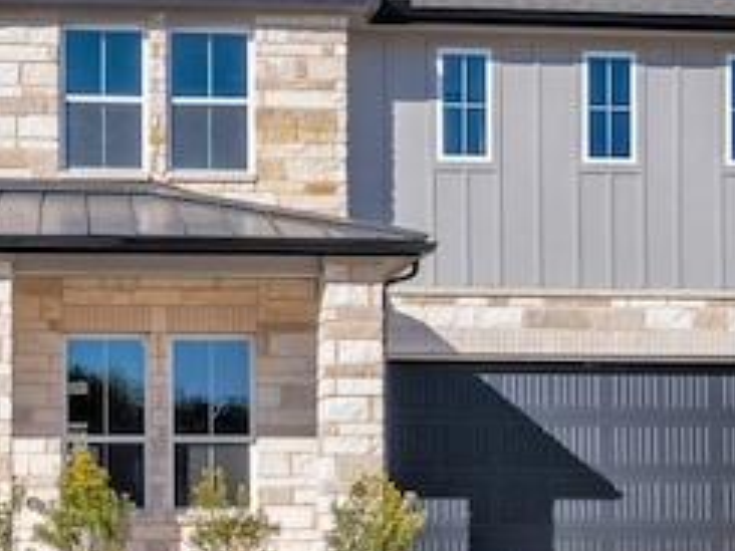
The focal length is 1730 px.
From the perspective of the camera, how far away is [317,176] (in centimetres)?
1734

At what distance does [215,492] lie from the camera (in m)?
15.8

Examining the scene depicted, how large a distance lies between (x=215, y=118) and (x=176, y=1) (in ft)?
4.06

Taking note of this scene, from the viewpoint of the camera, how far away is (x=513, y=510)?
18.2 metres

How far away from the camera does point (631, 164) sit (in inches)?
730

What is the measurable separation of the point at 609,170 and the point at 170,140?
469 centimetres

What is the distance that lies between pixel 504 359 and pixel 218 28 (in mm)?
4518

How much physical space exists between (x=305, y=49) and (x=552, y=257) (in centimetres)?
342

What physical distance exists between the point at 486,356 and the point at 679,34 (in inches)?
156

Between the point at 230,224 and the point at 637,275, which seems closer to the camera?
the point at 230,224

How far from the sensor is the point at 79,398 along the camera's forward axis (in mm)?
16888

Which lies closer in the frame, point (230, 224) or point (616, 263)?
point (230, 224)

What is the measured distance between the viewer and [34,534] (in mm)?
15115

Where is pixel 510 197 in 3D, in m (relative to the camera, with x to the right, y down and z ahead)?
(1.48, -0.82, 18.26)

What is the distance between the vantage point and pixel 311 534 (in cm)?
1707

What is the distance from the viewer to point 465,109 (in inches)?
719

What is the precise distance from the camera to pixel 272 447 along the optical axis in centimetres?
1707

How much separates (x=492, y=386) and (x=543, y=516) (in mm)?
1443

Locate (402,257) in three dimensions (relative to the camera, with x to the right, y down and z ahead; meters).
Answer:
(0.30, -0.16, 15.53)

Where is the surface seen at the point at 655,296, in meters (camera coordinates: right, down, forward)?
(2.98, 0.22, 18.45)
